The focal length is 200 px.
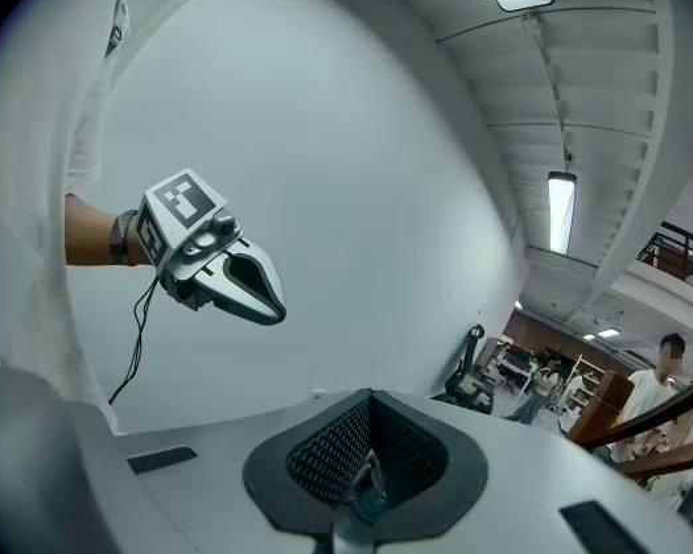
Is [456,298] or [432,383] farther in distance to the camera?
[432,383]

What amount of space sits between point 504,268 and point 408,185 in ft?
6.333

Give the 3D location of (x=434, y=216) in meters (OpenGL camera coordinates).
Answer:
(0.510, 0.361, -1.082)

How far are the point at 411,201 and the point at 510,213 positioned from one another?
1.510m

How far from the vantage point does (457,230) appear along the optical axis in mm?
1229

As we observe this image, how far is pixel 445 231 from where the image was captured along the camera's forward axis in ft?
3.836

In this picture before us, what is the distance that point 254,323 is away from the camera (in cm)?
75.5

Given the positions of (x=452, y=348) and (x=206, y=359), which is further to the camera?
(x=452, y=348)

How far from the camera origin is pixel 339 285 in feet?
2.992

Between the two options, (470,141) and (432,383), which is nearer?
(470,141)

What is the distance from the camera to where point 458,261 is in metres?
1.356

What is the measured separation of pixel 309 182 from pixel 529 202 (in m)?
2.191

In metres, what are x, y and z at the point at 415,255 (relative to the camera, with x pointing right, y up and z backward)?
(0.390, 0.129, -1.096)

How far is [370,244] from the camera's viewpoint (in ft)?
3.037

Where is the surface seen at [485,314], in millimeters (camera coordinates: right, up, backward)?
(1671, -441, -2043)

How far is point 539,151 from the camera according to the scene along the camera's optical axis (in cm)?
94.2

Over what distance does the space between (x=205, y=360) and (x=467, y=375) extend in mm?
2297

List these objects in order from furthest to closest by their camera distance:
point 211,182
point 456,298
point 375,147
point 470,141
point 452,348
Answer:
point 452,348
point 456,298
point 470,141
point 375,147
point 211,182

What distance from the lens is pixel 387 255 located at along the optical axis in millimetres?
995

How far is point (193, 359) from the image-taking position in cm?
65.2

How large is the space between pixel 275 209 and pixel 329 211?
0.209m

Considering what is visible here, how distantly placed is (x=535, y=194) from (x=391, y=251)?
5.690 ft

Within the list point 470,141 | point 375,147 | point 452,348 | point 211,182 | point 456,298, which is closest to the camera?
point 211,182
